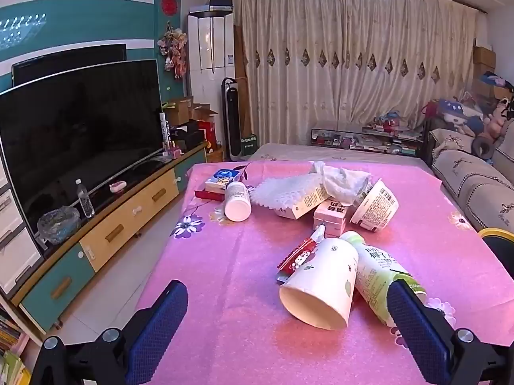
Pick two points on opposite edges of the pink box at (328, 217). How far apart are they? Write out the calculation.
True size ≈ 5.5 cm
Edge pixels: (313, 214), (346, 222)
Size in pixels = √((346 - 313)² + (222 - 214)²) = 34 px
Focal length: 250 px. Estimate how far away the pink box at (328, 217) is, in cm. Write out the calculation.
Distance = focal length × true size / size in pixels = 250 × 5.5 / 34 = 40.4 cm
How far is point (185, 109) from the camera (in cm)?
195.4
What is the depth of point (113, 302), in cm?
105.1
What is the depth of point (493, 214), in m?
1.002
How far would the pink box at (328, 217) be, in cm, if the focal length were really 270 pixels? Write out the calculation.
Distance = focal length × true size / size in pixels = 270 × 5.5 / 34 = 43.7 cm
